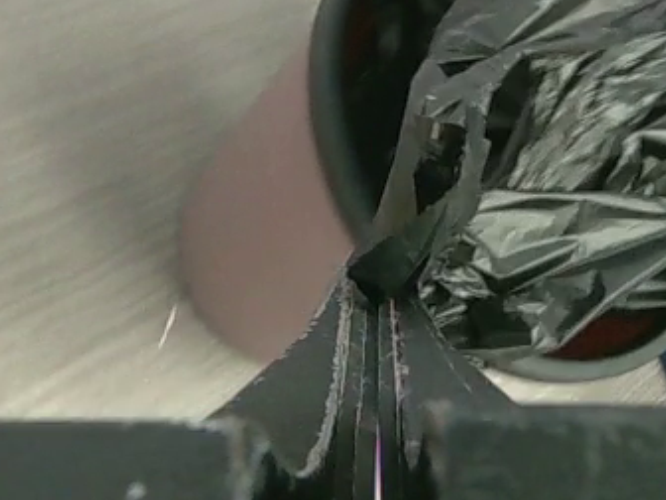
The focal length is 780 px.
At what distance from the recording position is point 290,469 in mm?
43

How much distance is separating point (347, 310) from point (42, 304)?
354mm

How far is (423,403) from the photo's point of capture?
8.3 cm

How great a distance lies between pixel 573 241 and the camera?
0.232 m

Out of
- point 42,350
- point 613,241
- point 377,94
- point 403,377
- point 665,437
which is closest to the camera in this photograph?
point 665,437

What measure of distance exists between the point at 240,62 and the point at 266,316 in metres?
0.197

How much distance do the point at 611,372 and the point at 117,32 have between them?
0.356 meters

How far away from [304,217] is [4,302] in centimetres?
21.2

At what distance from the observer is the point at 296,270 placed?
0.334 metres

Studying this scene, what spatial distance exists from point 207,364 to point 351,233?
0.801 feet

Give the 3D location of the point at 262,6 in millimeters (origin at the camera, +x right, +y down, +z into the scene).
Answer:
(-48, -167, 531)

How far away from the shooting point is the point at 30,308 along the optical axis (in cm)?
43.2

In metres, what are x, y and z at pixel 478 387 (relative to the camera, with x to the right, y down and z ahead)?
(0.017, 0.016, 0.089)

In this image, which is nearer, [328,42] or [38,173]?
[328,42]

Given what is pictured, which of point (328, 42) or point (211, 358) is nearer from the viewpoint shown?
point (328, 42)

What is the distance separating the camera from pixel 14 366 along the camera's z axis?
42.4 cm

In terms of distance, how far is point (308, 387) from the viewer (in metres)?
0.089

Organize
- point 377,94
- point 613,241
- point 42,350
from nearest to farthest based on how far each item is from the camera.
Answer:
point 613,241, point 377,94, point 42,350

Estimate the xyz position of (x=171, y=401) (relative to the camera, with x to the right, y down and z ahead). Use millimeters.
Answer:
(-90, 85, 454)

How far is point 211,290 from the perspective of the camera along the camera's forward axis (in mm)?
444

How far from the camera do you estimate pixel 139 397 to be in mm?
447

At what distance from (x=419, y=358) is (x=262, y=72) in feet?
1.465

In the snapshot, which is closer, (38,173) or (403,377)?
(403,377)
